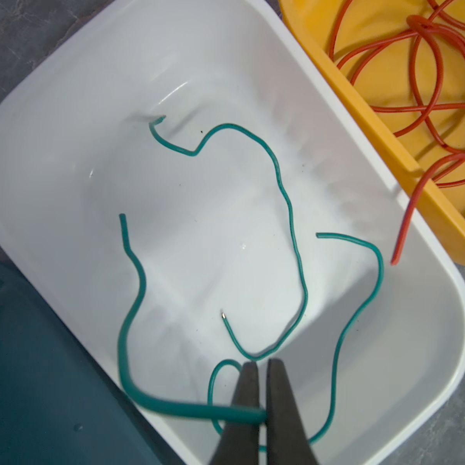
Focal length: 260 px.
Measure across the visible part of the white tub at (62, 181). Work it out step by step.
Real span ~ 16.4 cm
Opposite edges: (93, 357), (364, 136)
Apparent span = sqrt((364 - 93)**2 + (357 - 136)**2) = 350 px
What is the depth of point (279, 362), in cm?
9.1
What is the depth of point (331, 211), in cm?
18.9
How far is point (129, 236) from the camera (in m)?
0.183
